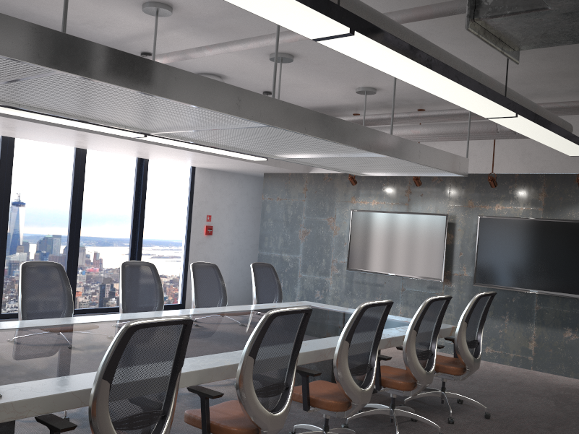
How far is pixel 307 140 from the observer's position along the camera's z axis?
516 centimetres

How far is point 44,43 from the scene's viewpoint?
10.1 ft

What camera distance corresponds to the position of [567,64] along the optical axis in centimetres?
621

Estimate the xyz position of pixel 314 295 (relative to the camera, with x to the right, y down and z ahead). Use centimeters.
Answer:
(40, 130, 1056)

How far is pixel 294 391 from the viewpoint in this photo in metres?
4.47

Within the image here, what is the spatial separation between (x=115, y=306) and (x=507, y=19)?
8390 mm

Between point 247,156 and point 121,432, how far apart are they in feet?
17.7

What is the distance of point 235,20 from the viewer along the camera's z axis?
5.51 m

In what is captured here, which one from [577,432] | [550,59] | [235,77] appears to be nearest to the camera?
[577,432]

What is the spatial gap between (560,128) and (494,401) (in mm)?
2966

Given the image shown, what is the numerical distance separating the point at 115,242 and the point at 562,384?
6652 millimetres

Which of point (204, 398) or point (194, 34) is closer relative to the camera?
point (204, 398)

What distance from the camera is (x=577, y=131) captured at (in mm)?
8182

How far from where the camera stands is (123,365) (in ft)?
9.44

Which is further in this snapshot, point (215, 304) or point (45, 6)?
point (215, 304)

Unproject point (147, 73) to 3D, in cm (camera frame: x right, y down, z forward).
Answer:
(-79, -80, 356)

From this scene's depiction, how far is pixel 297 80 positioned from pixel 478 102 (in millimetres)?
3917

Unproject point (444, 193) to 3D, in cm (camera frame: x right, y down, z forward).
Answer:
(222, -34, 924)

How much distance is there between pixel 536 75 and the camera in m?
6.68

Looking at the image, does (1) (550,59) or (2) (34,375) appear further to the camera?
(1) (550,59)

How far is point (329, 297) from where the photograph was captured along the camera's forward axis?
1038cm

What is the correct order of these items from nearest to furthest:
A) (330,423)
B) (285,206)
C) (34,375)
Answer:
(34,375) < (330,423) < (285,206)

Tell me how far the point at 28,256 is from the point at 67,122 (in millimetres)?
3641
